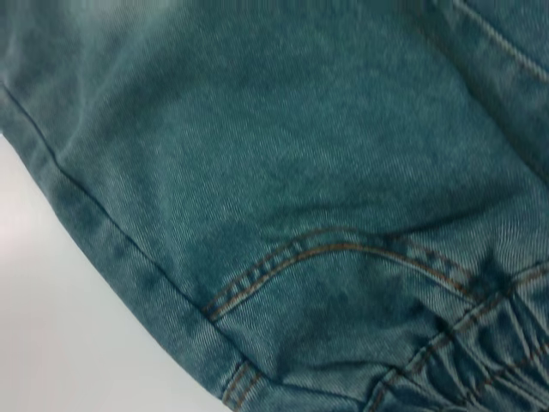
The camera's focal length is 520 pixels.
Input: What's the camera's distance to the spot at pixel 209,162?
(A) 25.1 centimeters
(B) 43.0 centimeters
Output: (A)
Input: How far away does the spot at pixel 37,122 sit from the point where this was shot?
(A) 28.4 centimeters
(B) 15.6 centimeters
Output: (A)
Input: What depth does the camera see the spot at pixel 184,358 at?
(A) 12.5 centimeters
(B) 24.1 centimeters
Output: (B)
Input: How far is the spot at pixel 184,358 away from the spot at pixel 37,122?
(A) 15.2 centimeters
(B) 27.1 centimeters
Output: (A)
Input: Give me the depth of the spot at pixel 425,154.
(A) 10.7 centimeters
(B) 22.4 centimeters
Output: (B)
